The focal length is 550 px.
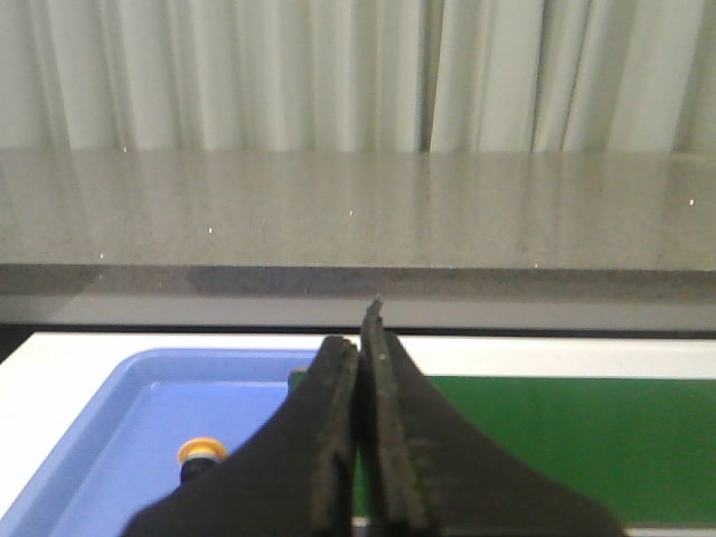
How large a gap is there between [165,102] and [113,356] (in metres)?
0.754

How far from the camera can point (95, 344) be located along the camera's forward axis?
0.641 metres

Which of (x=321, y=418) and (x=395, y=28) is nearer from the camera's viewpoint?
(x=321, y=418)

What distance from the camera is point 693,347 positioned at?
2.065 ft

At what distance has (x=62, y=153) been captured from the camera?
1.219 meters

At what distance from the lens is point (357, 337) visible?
643mm

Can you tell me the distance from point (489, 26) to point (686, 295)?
716mm

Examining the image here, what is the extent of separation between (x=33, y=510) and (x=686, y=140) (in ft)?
4.407

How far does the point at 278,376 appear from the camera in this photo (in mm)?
564

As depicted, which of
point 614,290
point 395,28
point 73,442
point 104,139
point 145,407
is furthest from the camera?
point 104,139

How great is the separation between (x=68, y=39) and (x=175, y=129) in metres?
0.263

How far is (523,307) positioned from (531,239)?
0.330ft

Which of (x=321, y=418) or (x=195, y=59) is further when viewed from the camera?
(x=195, y=59)

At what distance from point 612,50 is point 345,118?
0.570 metres

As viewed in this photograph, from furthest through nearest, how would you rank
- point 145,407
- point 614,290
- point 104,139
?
point 104,139 > point 614,290 > point 145,407

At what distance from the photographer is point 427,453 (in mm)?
70

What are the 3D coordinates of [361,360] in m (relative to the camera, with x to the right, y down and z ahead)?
(0.001, 0.024, 0.111)

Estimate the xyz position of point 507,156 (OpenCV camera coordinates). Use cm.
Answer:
(31.7, -18.7, 117.3)

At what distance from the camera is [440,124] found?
1204 mm

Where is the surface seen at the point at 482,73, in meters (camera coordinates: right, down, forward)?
(0.261, -0.359, 1.160)

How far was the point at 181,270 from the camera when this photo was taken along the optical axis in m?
0.629

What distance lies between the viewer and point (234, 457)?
7.0cm

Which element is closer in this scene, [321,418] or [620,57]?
[321,418]
